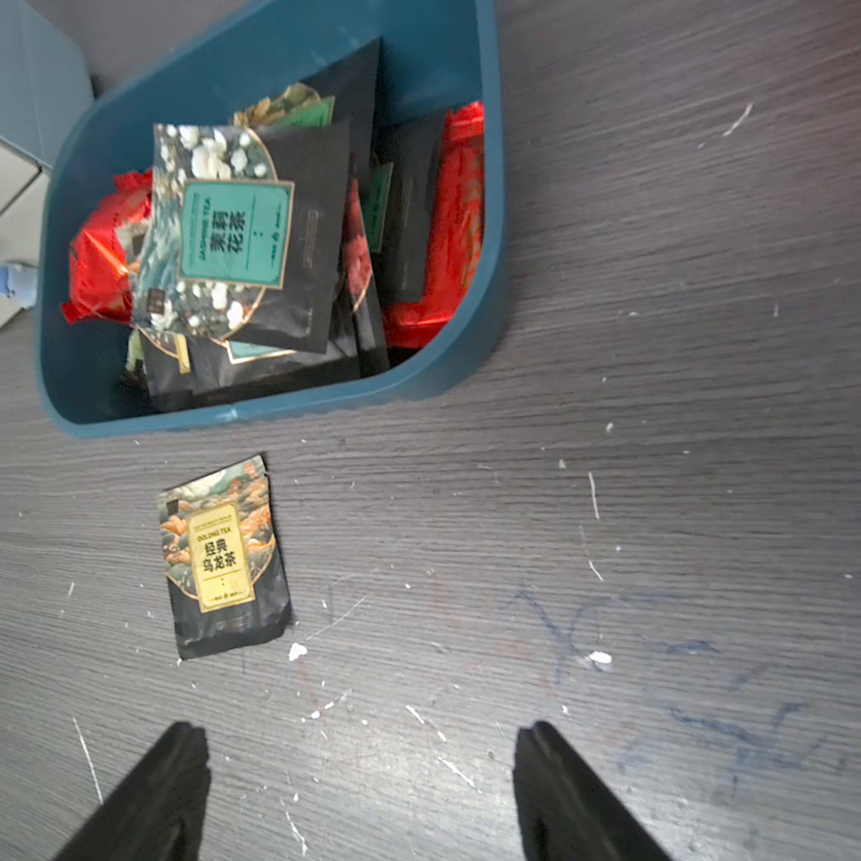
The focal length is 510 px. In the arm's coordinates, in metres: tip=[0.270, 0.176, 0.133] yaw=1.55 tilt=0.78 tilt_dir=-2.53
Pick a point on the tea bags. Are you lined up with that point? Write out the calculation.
Tea bags: pixel (230, 228)
Spot straight below the gripper: (531, 634)
Offset right in the picture ≈ -0.096 m
Offset up in the picture ≈ 0.148 m
Picture right, in the arm's axes = (cos(yaw), sin(yaw)) = (cos(1.55), sin(1.55)) = (0.021, 1.000)
Picture up, in the arm's axes = (-sin(yaw), cos(yaw)) = (-1.000, 0.021)
Move = offset right × picture right + offset up × picture up = -0.096 × (0.021, 1.000) + 0.148 × (-1.000, 0.021) = (-0.150, -0.093) m
Target = tip + move = (0.270, 0.176) + (-0.150, -0.093) = (0.120, 0.083) m
Distance to move = √((-0.150)² + (-0.093)²) = 0.176 m
Lined up (within 0.02 m)? 0.176 ≥ 0.02, so no
